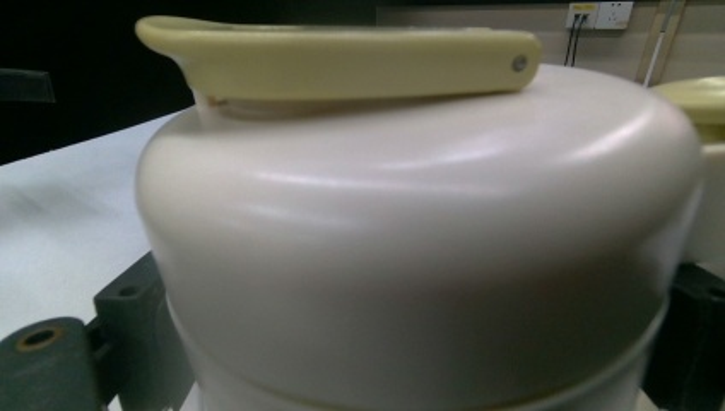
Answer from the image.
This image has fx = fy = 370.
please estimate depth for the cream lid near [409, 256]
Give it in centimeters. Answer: approximately 4.4 cm
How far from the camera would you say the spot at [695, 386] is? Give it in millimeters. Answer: approximately 66 mm
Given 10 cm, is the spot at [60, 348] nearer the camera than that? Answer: yes
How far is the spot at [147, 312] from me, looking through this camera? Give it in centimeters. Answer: approximately 6.4 cm
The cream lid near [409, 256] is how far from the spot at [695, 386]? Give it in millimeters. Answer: approximately 64 mm
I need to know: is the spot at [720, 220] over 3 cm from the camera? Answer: yes
